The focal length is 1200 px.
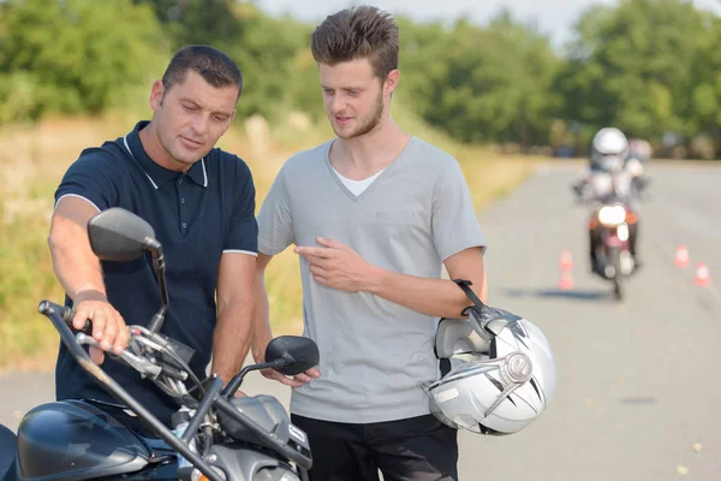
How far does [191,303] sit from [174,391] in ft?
2.58

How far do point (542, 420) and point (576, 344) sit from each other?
279cm

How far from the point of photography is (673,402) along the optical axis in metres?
8.49

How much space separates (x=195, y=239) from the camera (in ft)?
11.2

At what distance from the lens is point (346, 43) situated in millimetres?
3518

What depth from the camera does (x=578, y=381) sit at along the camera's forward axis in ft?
29.9

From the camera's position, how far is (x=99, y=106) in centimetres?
4931

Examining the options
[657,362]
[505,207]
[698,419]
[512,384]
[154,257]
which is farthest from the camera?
[505,207]

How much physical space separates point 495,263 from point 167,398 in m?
14.6

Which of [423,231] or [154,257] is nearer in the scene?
[154,257]

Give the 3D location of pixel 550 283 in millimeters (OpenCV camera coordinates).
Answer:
(2431, 545, 15375)

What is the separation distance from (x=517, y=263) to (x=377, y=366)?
14274 millimetres

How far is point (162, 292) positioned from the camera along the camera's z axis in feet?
8.75

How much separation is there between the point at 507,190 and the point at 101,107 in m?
17.2

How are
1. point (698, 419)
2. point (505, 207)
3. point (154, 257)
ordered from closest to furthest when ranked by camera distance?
1. point (154, 257)
2. point (698, 419)
3. point (505, 207)

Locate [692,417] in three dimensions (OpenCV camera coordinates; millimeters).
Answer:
(2213, 1181, 8023)

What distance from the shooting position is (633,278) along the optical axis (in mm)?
16078

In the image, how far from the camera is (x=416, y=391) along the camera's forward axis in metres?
3.69

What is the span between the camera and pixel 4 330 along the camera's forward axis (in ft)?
32.6

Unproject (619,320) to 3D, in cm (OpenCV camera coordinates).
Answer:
(262, 81, 1220)

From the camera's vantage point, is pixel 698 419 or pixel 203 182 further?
pixel 698 419

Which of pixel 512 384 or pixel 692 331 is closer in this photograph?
pixel 512 384

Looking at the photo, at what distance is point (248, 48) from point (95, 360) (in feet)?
225
